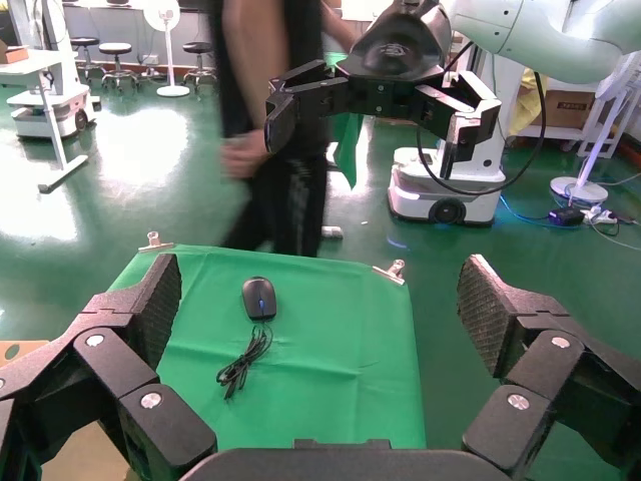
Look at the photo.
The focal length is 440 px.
Query: Find the depth of the spot at (x=521, y=221). In m, please.
Result: about 2.60 metres
Query: Depth estimate for the spot at (x=424, y=182), please. In m, please.
Result: about 2.35 metres
Query: Give me the range from the camera to the spot at (x=583, y=245). In m, please.
Result: about 2.43 metres
